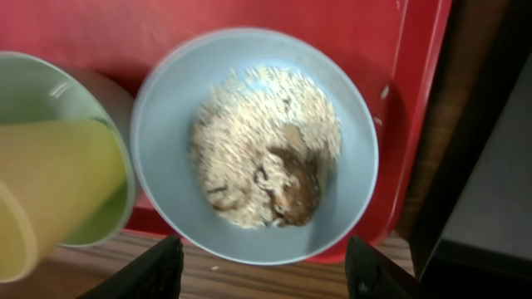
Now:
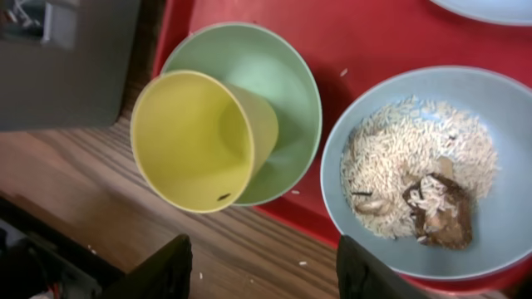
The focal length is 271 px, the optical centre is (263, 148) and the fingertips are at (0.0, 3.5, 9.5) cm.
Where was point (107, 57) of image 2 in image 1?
out of view
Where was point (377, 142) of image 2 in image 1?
[215, 129]
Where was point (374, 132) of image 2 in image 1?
[209, 120]
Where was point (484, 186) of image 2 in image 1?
[334, 142]
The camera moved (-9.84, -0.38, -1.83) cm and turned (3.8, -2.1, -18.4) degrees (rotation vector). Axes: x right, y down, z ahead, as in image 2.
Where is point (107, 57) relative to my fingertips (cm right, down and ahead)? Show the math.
Same point in image 1: out of view, so can't triangulate
Depth ≈ 22.7 cm
Right of the camera ≈ -13.2 cm
Down from the camera ≈ -7.7 cm
Offset = (right, down, depth) − fingertips = (-13.2, -7.7, 22.7) − (0.0, 3.5, 9.5) = (-13.2, -11.2, 13.2) cm
If I closed now, would that point be between the fingertips? no
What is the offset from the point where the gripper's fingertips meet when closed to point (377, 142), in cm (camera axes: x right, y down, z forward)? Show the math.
Same point in image 1: (215, 129)
Lens distortion: small
Without the rotation = (215, 129) rotated by (-3.8, 2.1, 18.4) degrees = (231, 134)
Shift in x = 231 − 377 = -146 px
Pixels from centre = 231 − 263 = -32 px
Depth = (focal length × move right − pixels from centre × move ahead) / shift = (271 × (-9.84) − (-32) × (-1.83)) / (-146) = (-2666.64 − 58.56) / (-146) = -2725.2 / (-146) = 18.7 cm
Right of the camera = (x − centre x) × depth / focal length = (377 − 263) × 18.7 / 271 = 7.9 cm
Down from the camera = (y − centre y) × depth / focal length = (142 − 148) × 18.7 / 271 = -0.4 cm
Offset = (right, down, depth) − fingertips = (7.9, -0.4, 18.7) − (0.0, 3.5, 9.5) = (7.9, -3.9, 9.2) cm
If I closed now, would that point be between the fingertips? no
